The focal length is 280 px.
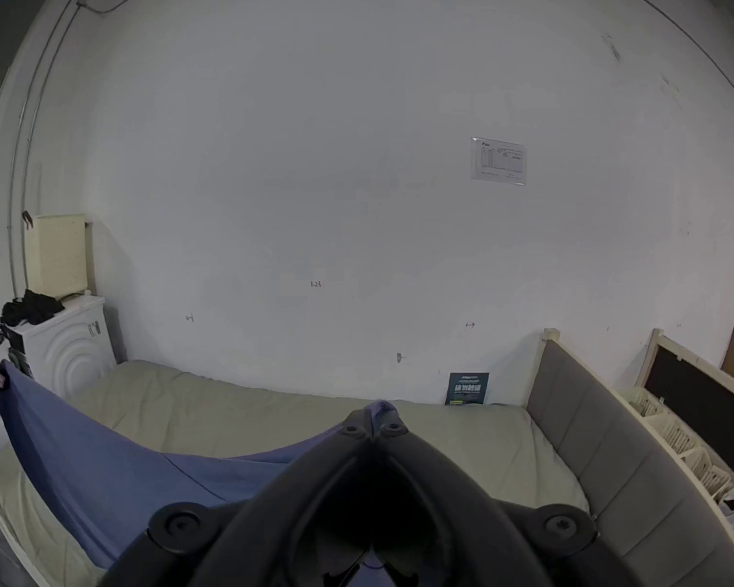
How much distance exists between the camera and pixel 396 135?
903 millimetres

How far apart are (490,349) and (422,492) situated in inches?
44.39

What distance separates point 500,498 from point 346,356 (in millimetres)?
774

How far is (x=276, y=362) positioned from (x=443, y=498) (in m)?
1.20

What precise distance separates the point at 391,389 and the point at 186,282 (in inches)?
41.41

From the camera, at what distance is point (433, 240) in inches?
38.69

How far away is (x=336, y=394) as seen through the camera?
115.7 centimetres

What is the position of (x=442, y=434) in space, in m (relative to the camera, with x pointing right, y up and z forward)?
(0.266, -0.501, 0.876)

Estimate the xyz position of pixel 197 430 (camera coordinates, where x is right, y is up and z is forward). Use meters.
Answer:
(-0.605, -0.481, 0.786)

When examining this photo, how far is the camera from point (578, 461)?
0.56 metres

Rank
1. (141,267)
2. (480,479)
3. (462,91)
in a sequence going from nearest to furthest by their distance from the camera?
(480,479)
(462,91)
(141,267)

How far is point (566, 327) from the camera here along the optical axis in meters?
1.00

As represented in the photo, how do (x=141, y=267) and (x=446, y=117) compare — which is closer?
(x=446, y=117)

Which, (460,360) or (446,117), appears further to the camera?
(460,360)

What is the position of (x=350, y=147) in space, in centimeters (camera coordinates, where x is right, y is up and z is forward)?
(-6.1, 53.5, 92.9)

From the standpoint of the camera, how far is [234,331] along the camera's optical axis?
3.724 feet

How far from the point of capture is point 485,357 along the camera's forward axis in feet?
3.50

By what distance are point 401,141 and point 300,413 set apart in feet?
3.56

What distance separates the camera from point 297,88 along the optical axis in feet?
2.89

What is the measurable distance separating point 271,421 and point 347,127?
1.12 meters

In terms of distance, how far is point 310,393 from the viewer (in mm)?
1166

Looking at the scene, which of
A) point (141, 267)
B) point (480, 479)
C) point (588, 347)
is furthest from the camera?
point (141, 267)
